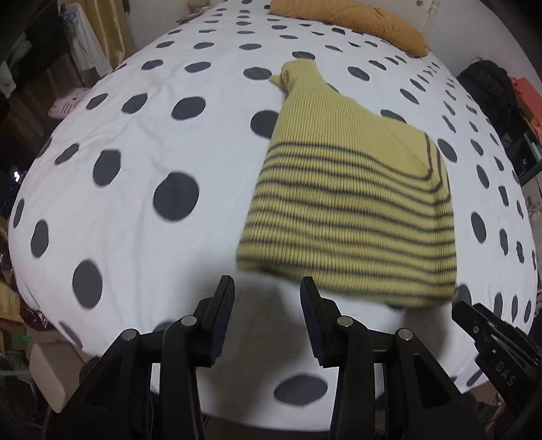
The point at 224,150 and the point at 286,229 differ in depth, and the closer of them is the point at 286,229.
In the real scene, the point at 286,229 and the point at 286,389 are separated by 0.173 m, point to point.
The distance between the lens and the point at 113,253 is 0.202 m.
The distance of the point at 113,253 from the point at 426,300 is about 0.380 m.
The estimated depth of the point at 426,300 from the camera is 0.184 m.
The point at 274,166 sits 0.208 m from the camera.
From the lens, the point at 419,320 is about 0.193 m away.
